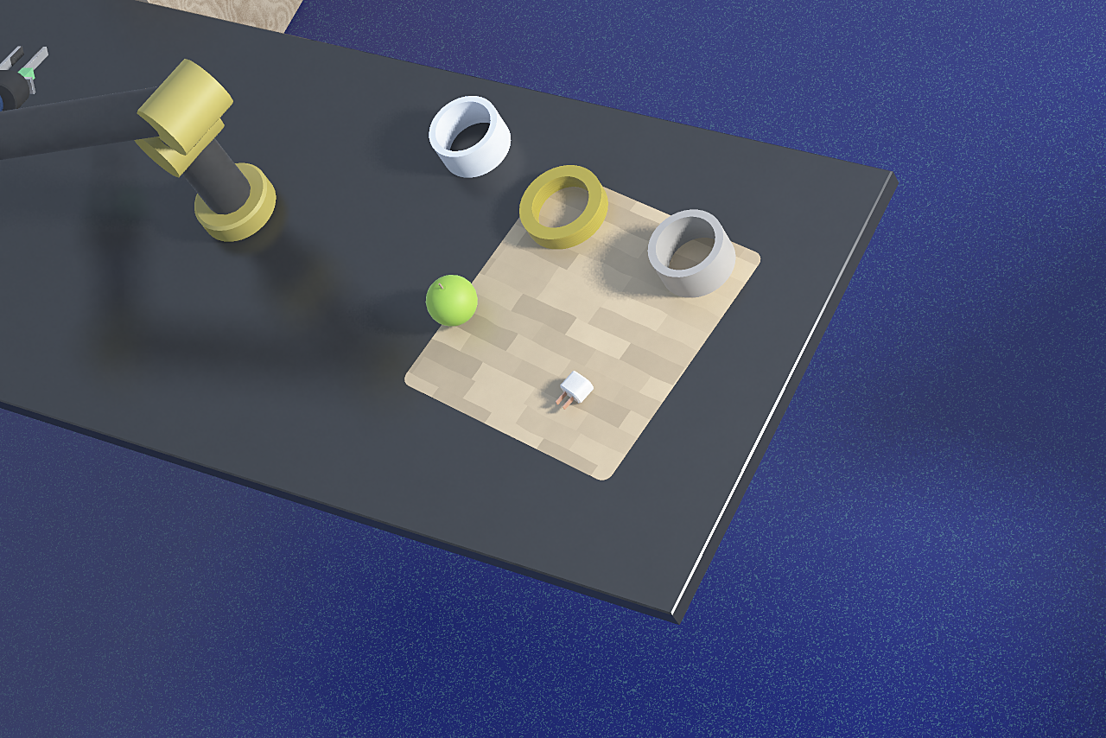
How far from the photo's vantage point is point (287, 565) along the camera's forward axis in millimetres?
5011

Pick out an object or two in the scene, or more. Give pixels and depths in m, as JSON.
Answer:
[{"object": "plug", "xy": [575, 389], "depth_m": 3.967}]

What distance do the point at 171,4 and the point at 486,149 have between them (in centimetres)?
128.3

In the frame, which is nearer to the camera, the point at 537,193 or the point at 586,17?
the point at 537,193

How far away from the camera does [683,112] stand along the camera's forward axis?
5180 millimetres

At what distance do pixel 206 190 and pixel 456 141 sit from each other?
1.075 feet

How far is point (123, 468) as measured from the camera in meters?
5.224

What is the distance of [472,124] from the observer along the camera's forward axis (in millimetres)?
4267

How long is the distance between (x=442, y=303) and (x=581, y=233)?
0.637ft

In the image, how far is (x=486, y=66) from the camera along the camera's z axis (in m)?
5.379

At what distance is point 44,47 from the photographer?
14.596ft

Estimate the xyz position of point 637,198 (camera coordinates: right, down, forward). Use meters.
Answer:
(0.105, -0.212, 4.108)

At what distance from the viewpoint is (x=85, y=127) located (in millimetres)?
4075

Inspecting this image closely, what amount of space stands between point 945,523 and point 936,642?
0.185 meters

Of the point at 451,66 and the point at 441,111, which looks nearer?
the point at 441,111

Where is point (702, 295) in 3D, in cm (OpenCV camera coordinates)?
(18.1, -8.9, 399.3)

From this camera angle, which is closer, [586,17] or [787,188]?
[787,188]

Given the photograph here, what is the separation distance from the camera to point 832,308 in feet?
12.928
